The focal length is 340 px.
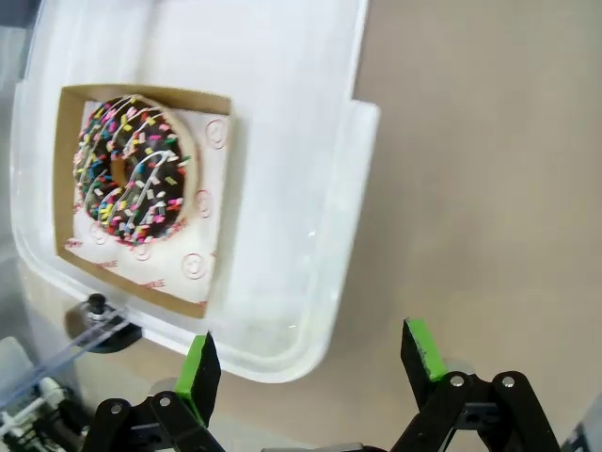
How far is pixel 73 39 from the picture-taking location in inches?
7.84

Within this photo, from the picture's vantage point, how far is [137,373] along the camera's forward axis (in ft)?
0.917

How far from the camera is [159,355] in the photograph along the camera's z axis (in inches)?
10.39

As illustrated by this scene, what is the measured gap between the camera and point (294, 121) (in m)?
0.182

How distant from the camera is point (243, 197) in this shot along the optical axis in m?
0.199

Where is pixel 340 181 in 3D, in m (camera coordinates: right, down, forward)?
(0.021, -0.025, 0.173)

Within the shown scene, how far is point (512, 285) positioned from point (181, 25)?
268 mm

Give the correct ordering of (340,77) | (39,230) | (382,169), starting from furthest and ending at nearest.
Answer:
(39,230) > (382,169) > (340,77)

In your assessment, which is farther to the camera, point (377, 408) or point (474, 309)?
point (377, 408)

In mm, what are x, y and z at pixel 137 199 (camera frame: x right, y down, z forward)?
(-93, -18, 180)

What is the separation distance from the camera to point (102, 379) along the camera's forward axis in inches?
11.91

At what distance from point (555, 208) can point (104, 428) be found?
24.3 cm

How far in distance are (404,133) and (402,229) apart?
5.5 cm

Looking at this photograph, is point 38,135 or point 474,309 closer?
point 474,309

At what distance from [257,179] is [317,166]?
36mm

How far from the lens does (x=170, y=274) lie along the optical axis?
221 mm

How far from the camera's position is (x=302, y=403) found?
0.239 metres

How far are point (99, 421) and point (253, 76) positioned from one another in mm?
182

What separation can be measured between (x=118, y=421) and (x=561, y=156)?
24.8 centimetres

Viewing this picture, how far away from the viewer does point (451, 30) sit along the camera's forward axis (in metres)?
0.160

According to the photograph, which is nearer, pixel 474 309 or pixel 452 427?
pixel 452 427

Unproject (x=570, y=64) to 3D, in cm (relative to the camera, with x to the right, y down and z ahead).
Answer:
(16.8, -10.3, 14.4)

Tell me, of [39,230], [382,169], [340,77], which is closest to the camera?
[340,77]
